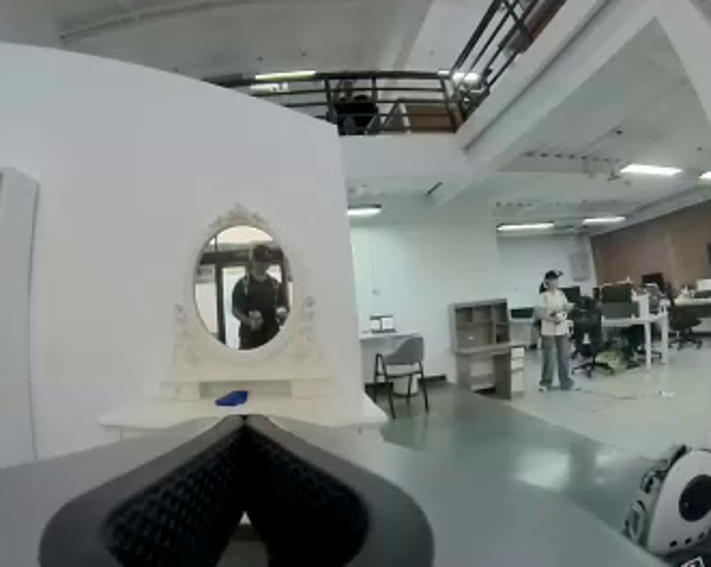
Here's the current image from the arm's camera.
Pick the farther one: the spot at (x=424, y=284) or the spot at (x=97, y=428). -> spot at (x=424, y=284)
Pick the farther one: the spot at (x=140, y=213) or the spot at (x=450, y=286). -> spot at (x=450, y=286)
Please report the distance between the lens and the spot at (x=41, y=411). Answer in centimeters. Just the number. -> 109.4
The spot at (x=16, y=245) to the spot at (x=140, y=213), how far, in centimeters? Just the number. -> 70.4
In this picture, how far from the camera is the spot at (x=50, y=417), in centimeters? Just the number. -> 110.5
